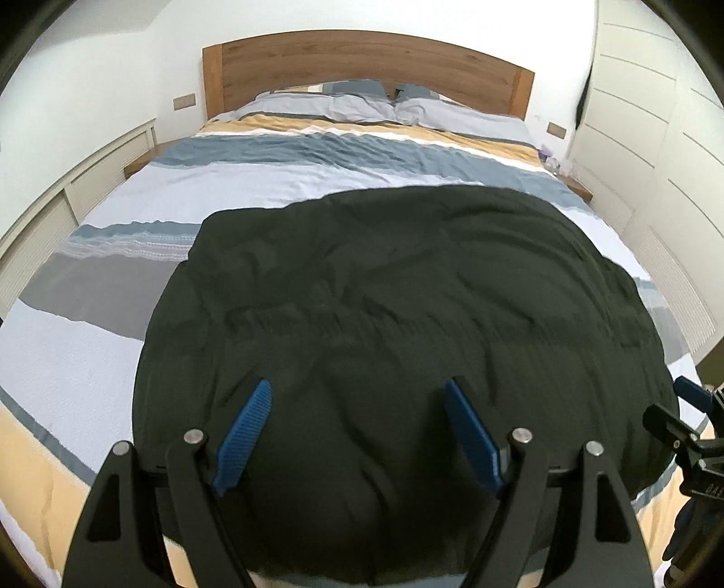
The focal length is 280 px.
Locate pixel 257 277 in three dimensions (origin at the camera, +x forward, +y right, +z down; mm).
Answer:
(185, -72, -17)

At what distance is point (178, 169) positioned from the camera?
1.865ft

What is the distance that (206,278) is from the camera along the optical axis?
184mm

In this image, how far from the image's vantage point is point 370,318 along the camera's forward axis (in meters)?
0.144

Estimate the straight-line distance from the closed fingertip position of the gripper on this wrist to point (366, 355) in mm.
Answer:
10

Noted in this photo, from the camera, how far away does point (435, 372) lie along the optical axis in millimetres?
121

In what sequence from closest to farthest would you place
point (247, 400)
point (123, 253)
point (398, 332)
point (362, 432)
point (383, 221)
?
point (247, 400)
point (362, 432)
point (398, 332)
point (383, 221)
point (123, 253)

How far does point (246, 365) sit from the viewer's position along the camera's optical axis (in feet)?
0.417

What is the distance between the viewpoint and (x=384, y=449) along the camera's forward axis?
0.107 metres

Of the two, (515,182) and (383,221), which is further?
(515,182)

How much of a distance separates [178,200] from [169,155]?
364 millimetres

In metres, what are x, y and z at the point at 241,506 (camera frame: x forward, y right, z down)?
(0.088, -0.051, 0.089)

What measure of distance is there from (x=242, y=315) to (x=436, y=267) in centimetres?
12.3

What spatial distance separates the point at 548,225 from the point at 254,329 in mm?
239

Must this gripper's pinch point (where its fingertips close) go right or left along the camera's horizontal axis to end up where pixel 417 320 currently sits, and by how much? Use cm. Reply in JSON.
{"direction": "right", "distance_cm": 3.0}

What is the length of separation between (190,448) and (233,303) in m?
0.118

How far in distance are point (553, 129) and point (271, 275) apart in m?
1.904

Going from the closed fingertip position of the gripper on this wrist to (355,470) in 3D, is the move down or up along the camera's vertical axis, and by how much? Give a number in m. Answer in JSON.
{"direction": "down", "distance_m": 0.038}

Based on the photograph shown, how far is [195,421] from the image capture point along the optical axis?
104 millimetres

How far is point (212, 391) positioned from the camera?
11.7cm

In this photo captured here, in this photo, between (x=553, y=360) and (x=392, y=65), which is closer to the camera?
(x=553, y=360)

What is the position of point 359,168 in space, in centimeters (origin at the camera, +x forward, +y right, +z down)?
(60.4, -0.1, -31.6)

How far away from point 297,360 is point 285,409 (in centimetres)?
2.5

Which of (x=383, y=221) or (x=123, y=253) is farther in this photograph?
(x=123, y=253)

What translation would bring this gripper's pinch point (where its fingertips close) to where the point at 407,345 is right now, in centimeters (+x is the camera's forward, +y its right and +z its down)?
(0.0, 2.3, -1.4)

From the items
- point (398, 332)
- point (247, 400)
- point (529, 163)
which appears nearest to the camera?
point (247, 400)

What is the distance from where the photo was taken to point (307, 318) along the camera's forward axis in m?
0.148
